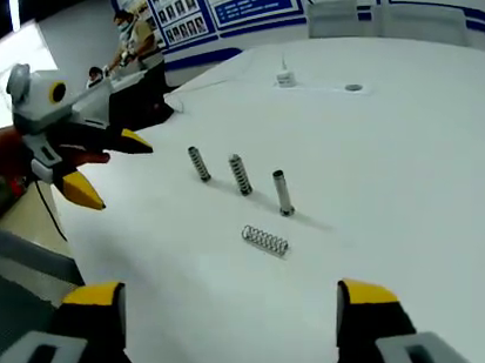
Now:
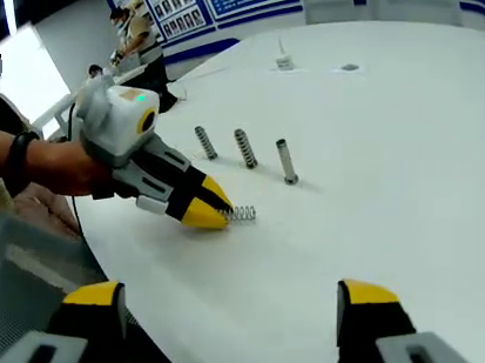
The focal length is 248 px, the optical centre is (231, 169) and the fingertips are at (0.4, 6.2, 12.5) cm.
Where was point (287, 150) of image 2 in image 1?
[284, 182]
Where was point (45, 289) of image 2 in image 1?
[32, 303]
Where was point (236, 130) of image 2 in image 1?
[232, 156]
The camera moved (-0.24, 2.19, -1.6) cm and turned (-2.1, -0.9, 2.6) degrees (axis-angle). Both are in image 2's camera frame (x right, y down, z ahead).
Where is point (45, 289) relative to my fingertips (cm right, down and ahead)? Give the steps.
In image 1: (32, 303)
Lens distortion: too large to triangulate
Depth by eye ≈ 21.6 cm
Right of the camera ≈ -23.3 cm
Down from the camera ≈ 15.0 cm
Offset = (right, down, depth) - fingertips = (-23.3, 15.0, 21.6) - (0.4, 6.2, 12.5) = (-23.7, 8.8, 9.1) cm
Would closing now pinch that exact spot? no
